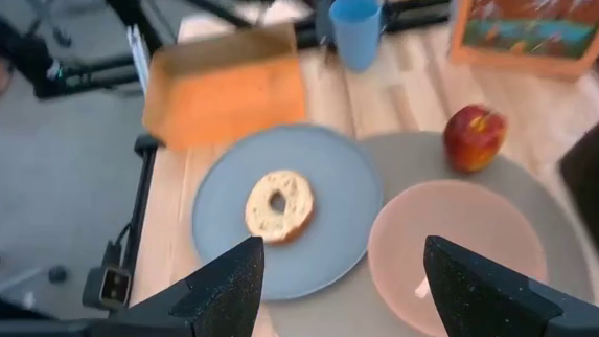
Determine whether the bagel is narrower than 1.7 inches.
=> No
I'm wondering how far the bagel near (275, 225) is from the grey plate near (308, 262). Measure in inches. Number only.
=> 2.5
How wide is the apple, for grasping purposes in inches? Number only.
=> 2.7
